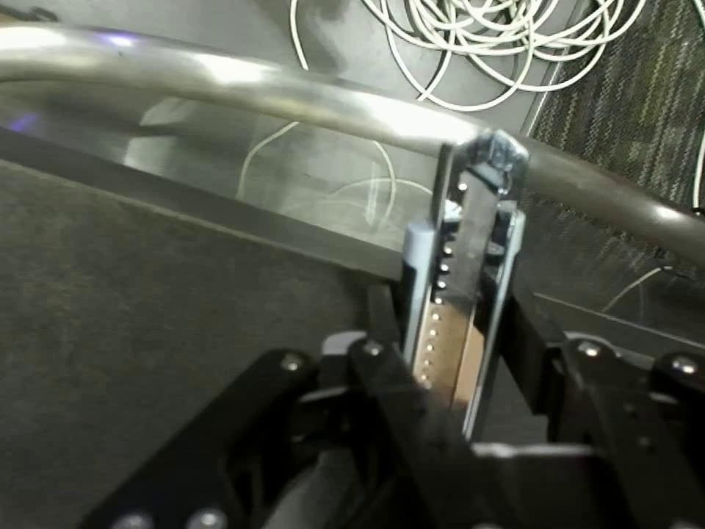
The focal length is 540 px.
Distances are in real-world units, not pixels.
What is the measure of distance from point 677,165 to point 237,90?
1193 millimetres

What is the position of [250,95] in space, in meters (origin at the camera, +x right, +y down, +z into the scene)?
(-0.046, -0.076, 0.243)

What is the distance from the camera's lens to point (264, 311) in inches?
7.11

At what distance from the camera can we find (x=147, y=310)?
0.18 m

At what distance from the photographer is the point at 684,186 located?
1.18 meters

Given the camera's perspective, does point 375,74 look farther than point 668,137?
No

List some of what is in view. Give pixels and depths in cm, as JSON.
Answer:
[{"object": "dishwasher handle", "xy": [235, 77], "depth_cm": 24.0}]

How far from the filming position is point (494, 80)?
1033 millimetres

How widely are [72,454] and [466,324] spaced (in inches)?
5.75

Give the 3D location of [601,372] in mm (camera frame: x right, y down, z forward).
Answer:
(54, 23, 117)

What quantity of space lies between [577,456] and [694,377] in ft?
0.13

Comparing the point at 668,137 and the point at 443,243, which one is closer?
the point at 443,243

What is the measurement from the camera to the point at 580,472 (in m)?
0.09

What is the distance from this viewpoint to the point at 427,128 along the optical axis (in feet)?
0.82

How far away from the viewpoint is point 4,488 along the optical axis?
194 millimetres

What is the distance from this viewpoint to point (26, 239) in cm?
16.5

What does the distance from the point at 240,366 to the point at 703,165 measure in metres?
1.30

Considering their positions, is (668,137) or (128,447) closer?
(128,447)
